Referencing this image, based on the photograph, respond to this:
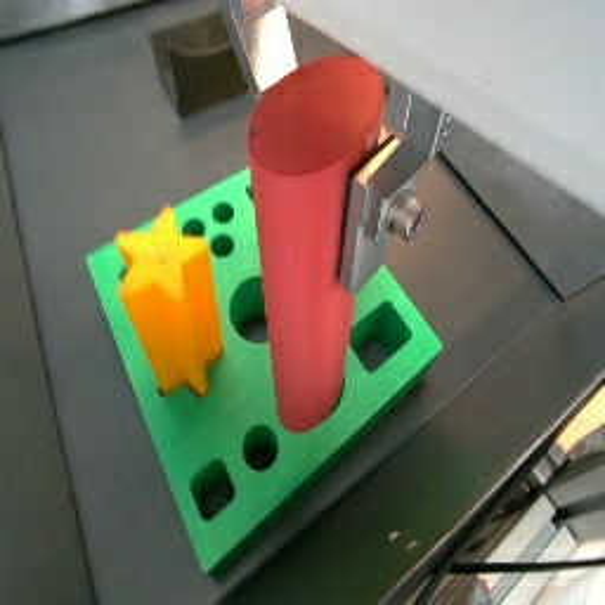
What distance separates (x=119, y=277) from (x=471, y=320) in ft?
1.15

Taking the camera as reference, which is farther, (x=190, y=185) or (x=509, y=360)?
(x=190, y=185)

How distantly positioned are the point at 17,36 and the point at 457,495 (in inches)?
27.63

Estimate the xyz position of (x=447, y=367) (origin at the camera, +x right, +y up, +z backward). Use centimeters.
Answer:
(15.1, -4.6, -36.6)

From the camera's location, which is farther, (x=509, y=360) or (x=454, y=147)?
(x=454, y=147)

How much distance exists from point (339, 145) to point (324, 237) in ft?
0.08

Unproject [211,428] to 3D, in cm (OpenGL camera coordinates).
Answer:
(-6.3, -6.9, -27.6)

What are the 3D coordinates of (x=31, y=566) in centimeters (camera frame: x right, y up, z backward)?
(-17.9, -13.3, -24.9)

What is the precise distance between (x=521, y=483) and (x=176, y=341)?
1.056 feet

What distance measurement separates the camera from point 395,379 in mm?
302

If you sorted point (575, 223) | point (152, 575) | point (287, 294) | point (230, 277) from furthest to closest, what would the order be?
point (575, 223), point (230, 277), point (152, 575), point (287, 294)

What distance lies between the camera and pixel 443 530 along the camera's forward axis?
0.17 meters

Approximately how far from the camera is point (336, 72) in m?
0.13

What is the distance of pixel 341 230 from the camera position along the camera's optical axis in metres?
0.13

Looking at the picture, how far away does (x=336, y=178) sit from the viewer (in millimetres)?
117

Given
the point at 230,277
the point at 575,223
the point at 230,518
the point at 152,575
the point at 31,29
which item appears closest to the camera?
the point at 230,518

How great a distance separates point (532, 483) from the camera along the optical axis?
1.155 feet

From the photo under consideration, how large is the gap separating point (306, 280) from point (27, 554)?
0.26m

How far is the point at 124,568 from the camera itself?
27.9 cm

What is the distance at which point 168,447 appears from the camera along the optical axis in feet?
0.88

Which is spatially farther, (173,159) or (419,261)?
(173,159)

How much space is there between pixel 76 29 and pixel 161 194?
31.0 cm

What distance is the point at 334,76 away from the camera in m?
0.13
